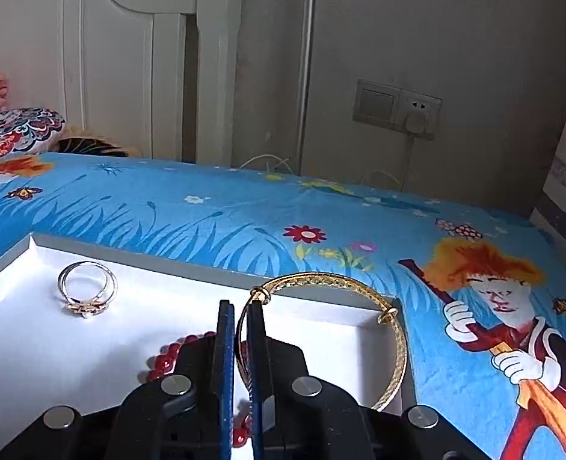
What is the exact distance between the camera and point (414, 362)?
23.7 cm

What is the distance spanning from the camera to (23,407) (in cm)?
15.8

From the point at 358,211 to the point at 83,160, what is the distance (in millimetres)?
365

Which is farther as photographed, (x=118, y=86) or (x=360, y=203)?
(x=118, y=86)

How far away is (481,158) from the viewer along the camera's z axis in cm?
69.8

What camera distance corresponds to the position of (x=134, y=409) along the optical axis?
0.212 ft

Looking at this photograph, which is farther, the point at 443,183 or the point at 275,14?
the point at 443,183

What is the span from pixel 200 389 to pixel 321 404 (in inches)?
1.09

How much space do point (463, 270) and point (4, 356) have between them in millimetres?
395

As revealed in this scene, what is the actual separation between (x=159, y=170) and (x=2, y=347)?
11.80 inches

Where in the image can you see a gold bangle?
[395,355]

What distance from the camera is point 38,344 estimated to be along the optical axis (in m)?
0.199

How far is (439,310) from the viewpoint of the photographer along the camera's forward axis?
287mm

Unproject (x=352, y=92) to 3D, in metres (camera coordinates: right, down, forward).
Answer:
(0.149, -0.281, 0.724)

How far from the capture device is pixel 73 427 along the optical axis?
5.7 cm

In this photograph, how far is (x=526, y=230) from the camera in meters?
0.446

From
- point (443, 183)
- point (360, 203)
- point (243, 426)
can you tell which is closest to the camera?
point (243, 426)

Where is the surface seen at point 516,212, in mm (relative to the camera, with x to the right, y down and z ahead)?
(530, -36, 718)
